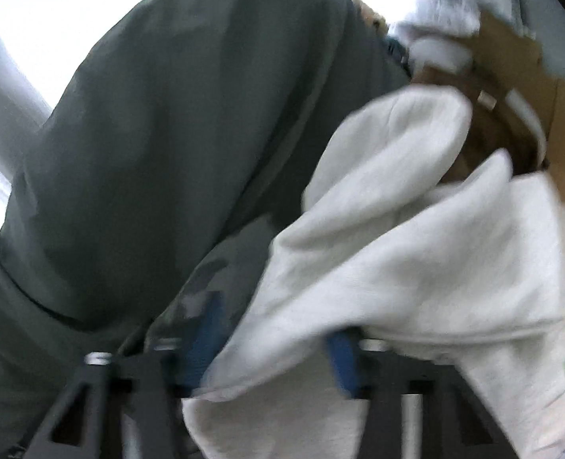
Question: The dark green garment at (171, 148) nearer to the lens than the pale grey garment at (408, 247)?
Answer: No.

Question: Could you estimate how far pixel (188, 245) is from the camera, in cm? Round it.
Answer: 18 cm.

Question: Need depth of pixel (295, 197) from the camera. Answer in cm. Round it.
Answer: 21 cm.

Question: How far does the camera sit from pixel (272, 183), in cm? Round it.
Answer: 19 cm.

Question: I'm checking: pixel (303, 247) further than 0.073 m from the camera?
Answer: Yes.

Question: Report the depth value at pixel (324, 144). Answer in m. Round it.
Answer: 0.20 m.

